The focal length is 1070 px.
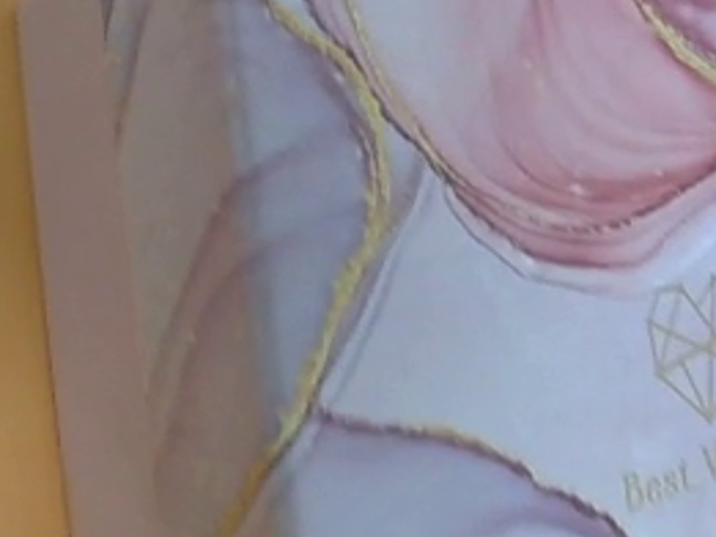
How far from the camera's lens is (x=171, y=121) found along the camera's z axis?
0.125 m

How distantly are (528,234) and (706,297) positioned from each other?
0.039m

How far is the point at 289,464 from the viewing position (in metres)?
0.115

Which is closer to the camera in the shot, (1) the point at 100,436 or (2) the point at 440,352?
(2) the point at 440,352

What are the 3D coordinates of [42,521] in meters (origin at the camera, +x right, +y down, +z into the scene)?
(-0.048, 0.039, 0.170)

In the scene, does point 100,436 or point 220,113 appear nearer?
point 220,113

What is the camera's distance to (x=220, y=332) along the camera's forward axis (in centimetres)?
12.0

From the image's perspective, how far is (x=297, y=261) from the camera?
11.7 centimetres

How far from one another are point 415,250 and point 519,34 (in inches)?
1.38

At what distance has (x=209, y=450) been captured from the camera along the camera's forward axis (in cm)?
12.5

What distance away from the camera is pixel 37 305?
0.172 m

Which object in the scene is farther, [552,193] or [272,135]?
[552,193]

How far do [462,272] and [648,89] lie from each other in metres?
0.047

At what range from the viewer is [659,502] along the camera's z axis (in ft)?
0.493

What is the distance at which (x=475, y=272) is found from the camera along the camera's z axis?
0.132 metres

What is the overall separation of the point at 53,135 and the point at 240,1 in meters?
0.058

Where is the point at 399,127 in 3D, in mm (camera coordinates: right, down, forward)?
(5, -17, 127)

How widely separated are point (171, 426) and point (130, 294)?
0.018 meters

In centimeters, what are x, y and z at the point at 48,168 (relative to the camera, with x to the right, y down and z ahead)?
(-4.7, -1.5, 16.5)

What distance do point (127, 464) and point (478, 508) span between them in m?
0.049

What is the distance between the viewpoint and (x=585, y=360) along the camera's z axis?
0.143 m
